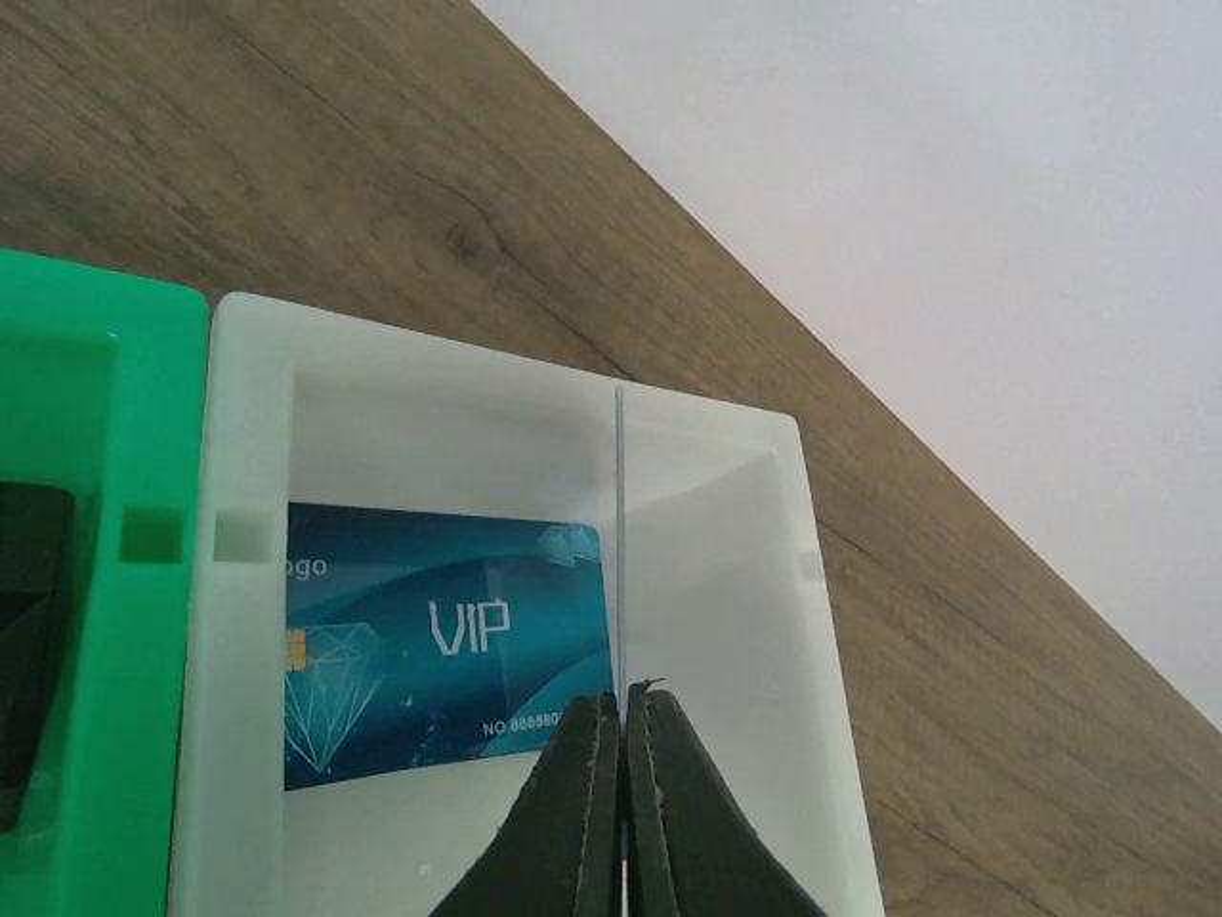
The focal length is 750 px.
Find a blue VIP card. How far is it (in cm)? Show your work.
Location: (443, 635)
Endpoints: (448, 516), (448, 761)
Apparent size = 761 - 516 = 245 px
Actual size: about 5.6 cm
Distance = focal length * actual size / apparent size = 750 * 5.6 / 245 = 17.1 cm
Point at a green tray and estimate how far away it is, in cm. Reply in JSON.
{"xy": [104, 352], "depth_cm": 9.6}
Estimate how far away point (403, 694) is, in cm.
16.5
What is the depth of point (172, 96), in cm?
18.9
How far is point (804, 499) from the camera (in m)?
0.167
